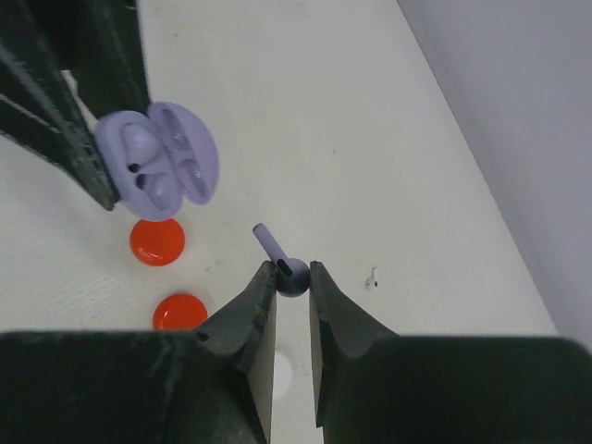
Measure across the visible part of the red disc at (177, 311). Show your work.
Physical span ≈ 4.6 cm
Endpoints: (154, 311), (206, 311)
Span in the image = 206 - 154 = 52 px
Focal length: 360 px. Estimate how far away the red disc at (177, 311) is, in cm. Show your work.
Depth = focal length * physical span / span in the image = 360 * 4.6 / 52 = 31.8 cm
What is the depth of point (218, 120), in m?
0.412
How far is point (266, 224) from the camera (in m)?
0.409
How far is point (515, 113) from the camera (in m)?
0.578
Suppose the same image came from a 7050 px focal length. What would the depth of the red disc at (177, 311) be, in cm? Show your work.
Depth = focal length * physical span / span in the image = 7050 * 4.6 / 52 = 623.7 cm
